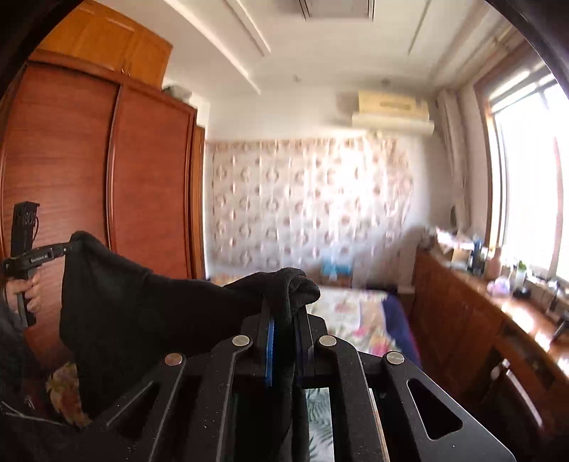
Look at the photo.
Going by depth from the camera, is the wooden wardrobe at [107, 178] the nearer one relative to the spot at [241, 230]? Yes.
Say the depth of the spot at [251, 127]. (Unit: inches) 85.6 inches.
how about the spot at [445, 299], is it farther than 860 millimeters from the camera Yes.
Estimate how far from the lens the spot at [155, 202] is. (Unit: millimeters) 1151 millimeters.
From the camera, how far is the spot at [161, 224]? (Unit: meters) 1.233 meters.
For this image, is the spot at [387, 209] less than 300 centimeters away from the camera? Yes.
